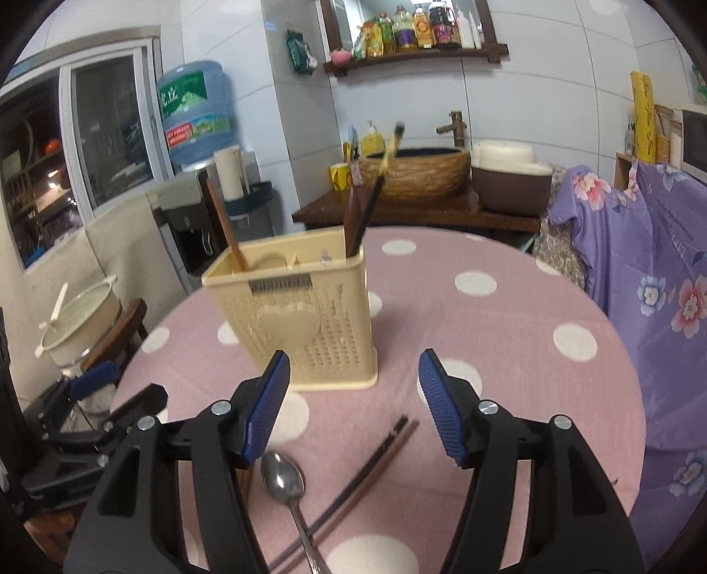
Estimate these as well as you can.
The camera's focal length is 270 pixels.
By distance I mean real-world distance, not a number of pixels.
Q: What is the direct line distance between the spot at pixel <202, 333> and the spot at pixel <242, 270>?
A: 21.7 cm
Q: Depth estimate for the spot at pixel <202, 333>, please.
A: 40.0 cm
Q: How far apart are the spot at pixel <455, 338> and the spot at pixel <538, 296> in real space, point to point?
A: 16.7 cm
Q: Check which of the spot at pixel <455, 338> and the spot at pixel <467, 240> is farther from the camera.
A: the spot at pixel <467, 240>
